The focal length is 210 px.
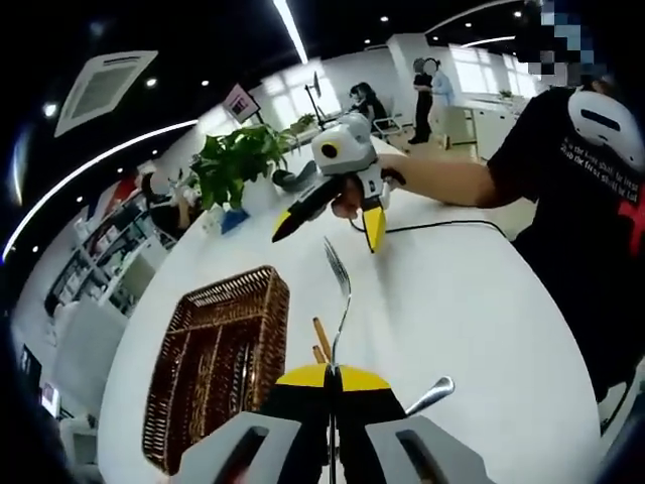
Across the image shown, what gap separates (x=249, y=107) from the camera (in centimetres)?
134.9

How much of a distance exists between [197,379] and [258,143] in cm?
58.6

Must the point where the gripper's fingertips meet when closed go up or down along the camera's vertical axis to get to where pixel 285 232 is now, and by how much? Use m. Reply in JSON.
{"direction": "up", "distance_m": 0.093}

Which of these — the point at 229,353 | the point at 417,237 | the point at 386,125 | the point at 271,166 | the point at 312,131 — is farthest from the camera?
the point at 312,131

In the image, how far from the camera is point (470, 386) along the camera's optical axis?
0.498ft

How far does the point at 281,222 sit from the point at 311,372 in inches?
9.37

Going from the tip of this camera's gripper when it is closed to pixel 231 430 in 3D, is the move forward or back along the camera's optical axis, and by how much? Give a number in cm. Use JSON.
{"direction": "back", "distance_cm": 7.8}

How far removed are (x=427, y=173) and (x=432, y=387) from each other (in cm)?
32.9

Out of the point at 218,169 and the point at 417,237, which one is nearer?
the point at 417,237

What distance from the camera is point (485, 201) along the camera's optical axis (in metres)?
0.34

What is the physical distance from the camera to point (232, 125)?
3.49 metres

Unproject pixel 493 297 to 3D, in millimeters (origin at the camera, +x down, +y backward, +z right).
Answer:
(45, -209, 197)

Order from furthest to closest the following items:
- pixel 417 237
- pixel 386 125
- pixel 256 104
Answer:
pixel 386 125 > pixel 256 104 > pixel 417 237

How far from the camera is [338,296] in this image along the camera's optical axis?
0.30 m

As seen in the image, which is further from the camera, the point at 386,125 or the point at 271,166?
the point at 386,125

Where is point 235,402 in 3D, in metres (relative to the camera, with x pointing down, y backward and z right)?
(0.185, -0.214, -0.131)

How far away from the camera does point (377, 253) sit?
1.123 feet

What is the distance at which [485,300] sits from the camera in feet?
0.69

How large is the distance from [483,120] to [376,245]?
264.0 cm

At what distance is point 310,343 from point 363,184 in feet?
0.70

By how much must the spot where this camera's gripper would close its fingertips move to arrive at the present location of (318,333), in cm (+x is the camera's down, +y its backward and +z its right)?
(4.1, -13.9, -1.7)

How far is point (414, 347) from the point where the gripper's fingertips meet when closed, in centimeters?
13.3

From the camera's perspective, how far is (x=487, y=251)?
0.861 feet

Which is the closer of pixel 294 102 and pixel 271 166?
pixel 271 166

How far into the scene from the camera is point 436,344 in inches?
7.98

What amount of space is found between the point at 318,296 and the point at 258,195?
473mm

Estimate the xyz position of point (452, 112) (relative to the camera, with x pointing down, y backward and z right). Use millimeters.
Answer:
(-2007, -2013, 1576)
